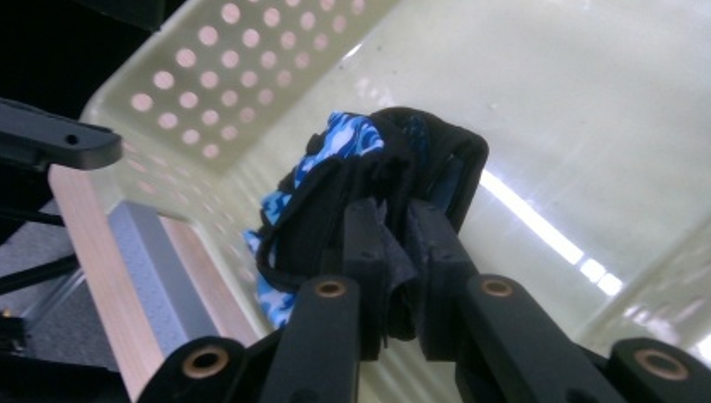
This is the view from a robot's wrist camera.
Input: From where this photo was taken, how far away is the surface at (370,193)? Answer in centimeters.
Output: 9.6 centimeters
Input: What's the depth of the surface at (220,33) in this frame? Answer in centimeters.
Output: 18.0 centimeters
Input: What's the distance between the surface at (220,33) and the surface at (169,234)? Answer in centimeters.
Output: 10.2 centimeters
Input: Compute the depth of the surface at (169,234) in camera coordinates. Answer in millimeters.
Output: 141 millimeters
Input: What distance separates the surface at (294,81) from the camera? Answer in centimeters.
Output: 22.1 centimeters
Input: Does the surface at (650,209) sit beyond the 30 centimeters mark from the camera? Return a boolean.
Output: false
